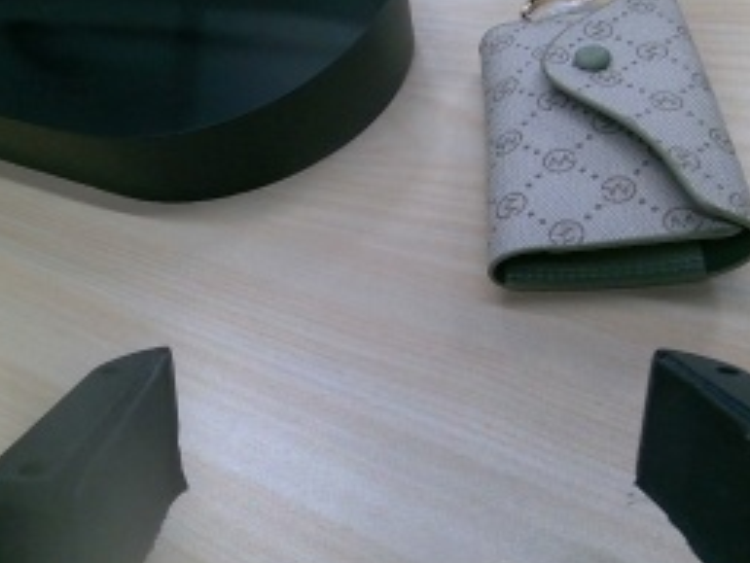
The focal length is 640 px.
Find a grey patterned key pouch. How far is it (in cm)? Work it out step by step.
Pixel: (623, 202)
Edge pixels: (488, 148), (727, 135)
Size in the image = √((727 − 488)² + (148 − 135)²) = 239 px
True size ≈ 6.1 cm
Depth = focal length × true size ÷ size in the image = 640 × 6.1 ÷ 239 = 16.3 cm
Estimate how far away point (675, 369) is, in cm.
8.9
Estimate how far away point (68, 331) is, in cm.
20.5
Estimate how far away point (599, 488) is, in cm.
14.4
